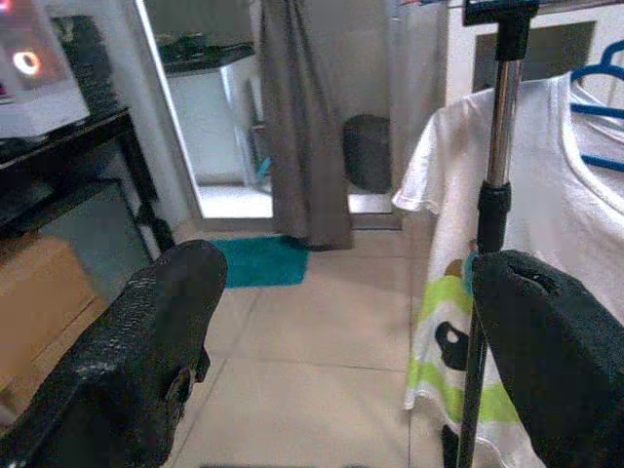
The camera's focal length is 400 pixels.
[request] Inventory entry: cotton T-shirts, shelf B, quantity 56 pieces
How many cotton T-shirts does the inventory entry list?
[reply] The entry lists 56 pieces.
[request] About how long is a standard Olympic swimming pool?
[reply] 50 metres
[request] The spot at pixel <306, 101>: how much farther than the spot at pixel <543, 360> in inches? Digits only.
[reply] 47.5
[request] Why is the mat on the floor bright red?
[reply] It isn't red; it's teal.
[request] Estimate how far from the lens the grey curtain at pixel <301, 126> is. (in inches) Digits only.
[reply] 52.9
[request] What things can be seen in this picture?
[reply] Shirt, hanger, metal pole, curtain, mat, cardboard box, gripper fingers
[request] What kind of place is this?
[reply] It is an indoor room with a light tiled floor and a doorway at the back.
